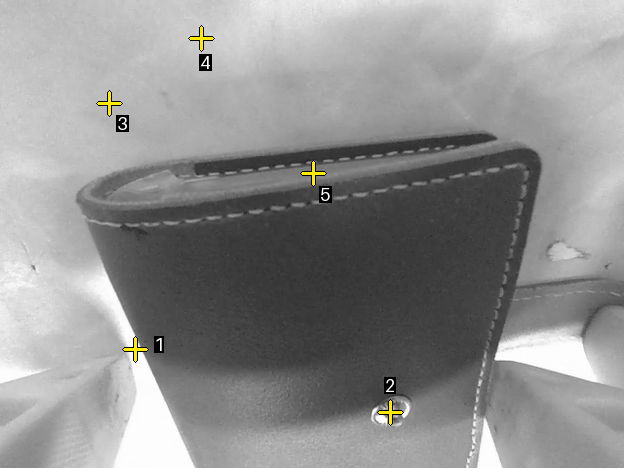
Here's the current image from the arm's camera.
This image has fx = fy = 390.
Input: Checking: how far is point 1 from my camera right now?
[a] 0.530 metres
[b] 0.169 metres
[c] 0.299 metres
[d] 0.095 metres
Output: [d] 0.095 metres
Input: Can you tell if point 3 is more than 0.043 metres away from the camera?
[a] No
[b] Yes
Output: [b] Yes
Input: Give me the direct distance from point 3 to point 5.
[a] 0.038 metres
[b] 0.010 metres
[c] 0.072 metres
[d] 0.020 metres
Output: [a] 0.038 metres
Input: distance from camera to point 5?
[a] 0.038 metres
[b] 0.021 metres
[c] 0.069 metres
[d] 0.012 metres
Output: [c] 0.069 metres
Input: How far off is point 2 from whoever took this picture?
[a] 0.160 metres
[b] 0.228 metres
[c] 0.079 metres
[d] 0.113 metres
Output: [c] 0.079 metres
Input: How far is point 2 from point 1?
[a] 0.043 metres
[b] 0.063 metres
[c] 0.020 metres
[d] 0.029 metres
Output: [b] 0.063 metres
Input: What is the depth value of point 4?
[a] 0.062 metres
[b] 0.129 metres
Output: [a] 0.062 metres
